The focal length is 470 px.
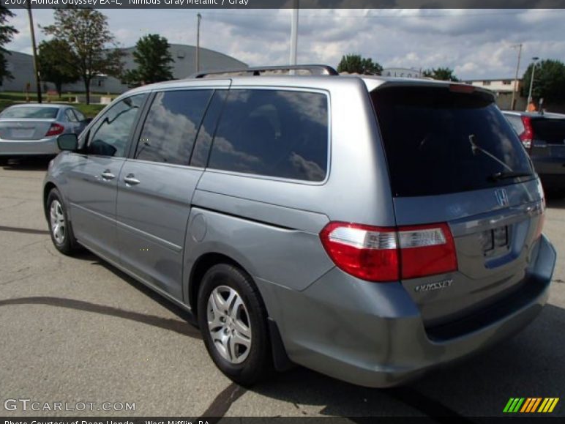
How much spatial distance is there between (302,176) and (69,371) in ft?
6.43

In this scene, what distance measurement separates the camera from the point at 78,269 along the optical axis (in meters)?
4.82

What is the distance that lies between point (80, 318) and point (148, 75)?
61777mm

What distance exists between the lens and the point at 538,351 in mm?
3339

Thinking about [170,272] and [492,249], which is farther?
[170,272]

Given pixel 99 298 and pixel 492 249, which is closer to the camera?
pixel 492 249

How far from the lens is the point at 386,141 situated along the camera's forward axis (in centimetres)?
229

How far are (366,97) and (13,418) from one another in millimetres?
2542

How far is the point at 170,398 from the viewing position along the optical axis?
2739mm

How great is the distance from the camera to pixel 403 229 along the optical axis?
215cm

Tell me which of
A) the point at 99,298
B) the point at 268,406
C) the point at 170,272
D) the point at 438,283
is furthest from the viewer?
the point at 99,298

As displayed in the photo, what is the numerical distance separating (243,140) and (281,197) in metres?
0.60

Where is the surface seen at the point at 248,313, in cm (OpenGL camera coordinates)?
(-19, -58, -267)

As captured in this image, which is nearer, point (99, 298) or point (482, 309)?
point (482, 309)

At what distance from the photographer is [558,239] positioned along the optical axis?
253 inches

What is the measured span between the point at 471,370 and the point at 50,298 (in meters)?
3.44

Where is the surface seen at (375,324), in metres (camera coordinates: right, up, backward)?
(0.42, -0.51, -2.11)

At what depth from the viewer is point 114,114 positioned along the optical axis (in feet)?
14.2

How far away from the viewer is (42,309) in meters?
3.87

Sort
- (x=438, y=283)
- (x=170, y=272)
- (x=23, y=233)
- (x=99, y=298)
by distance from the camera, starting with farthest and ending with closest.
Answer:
(x=23, y=233) → (x=99, y=298) → (x=170, y=272) → (x=438, y=283)

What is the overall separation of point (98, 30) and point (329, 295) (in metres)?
46.0

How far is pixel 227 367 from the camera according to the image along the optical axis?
9.46ft

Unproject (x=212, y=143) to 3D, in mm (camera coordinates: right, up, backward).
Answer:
(-460, 453, -3086)
